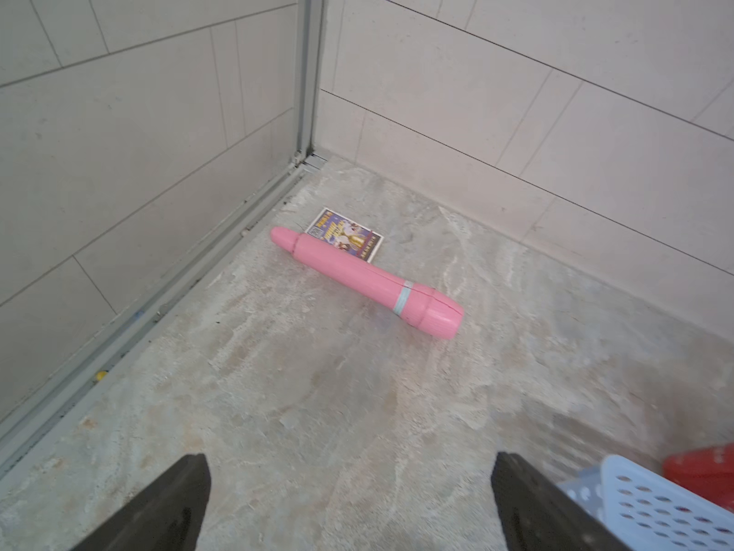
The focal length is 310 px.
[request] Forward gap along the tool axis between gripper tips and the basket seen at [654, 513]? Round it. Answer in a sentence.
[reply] Projected onto the approach axis, the distance from the fingertips to the basket seen at [654, 513] comes to 7 cm.
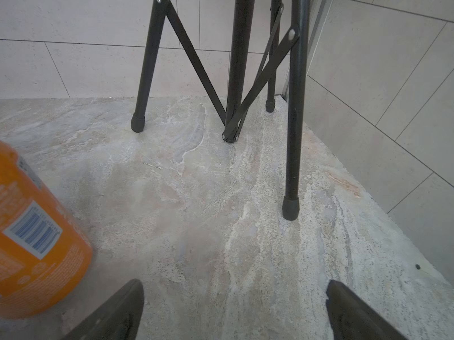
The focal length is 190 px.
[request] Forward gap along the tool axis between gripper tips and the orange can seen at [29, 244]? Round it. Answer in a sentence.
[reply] Projected onto the approach axis, the distance from the fingertips to the orange can seen at [29, 244] comes to 2 cm.
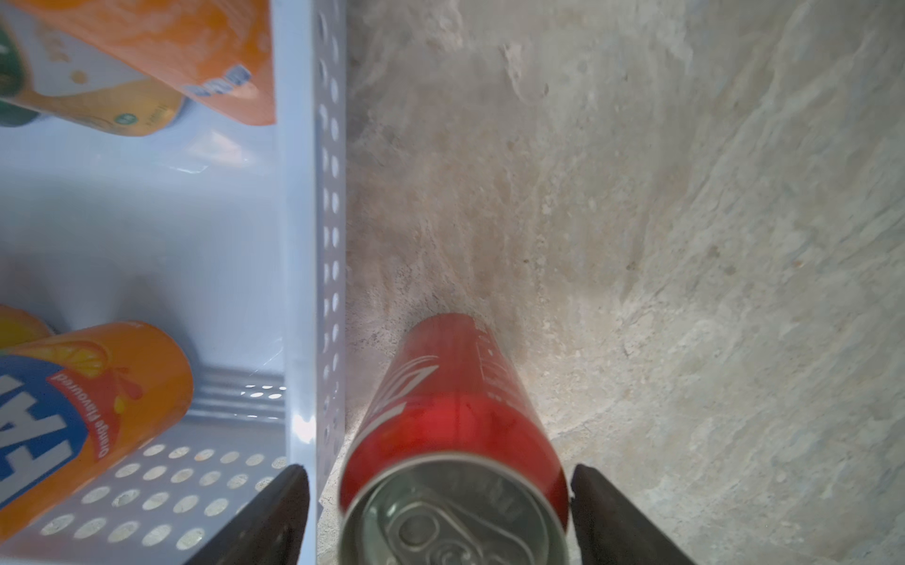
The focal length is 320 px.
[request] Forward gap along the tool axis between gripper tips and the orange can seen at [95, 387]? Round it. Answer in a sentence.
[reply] Projected onto the approach axis, the distance from the fingertips to the orange can seen at [95, 387] comes to 4 cm.
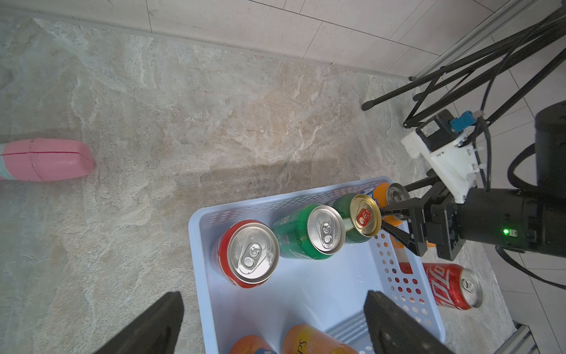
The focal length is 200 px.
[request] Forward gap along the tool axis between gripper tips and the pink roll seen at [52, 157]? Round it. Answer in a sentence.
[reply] Projected onto the approach axis, the distance from the fingertips to the pink roll seen at [52, 157] comes to 14 cm.
